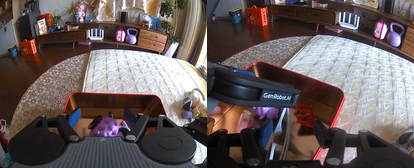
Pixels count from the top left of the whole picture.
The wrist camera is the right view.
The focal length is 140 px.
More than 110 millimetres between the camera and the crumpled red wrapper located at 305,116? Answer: Yep.
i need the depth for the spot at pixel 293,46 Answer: 443 millimetres.
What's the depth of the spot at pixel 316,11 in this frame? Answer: 1549 millimetres.
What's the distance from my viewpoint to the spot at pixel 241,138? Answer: 71 millimetres.
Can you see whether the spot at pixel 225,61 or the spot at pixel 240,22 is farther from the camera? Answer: The spot at pixel 240,22.
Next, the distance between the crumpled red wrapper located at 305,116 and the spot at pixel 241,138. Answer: 141 millimetres.
